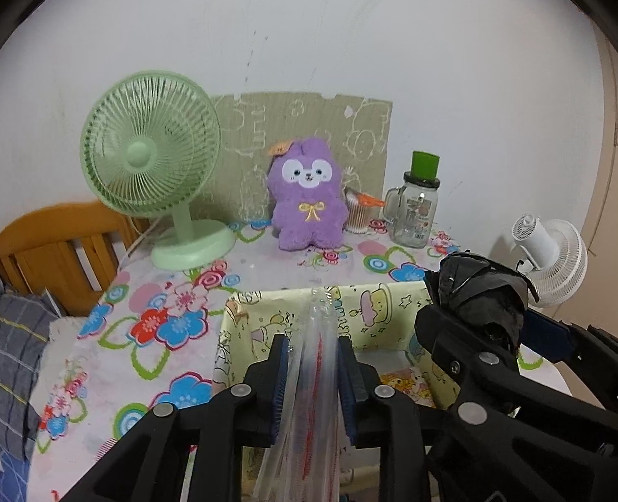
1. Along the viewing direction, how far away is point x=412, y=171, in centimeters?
42.9 centimeters
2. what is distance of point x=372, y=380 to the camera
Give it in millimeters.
81 millimeters
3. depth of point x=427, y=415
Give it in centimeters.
6.1 centimeters
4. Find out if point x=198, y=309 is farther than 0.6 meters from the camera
No
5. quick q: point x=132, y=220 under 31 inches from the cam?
Yes
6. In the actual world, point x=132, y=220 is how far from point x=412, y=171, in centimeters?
59.5 centimeters
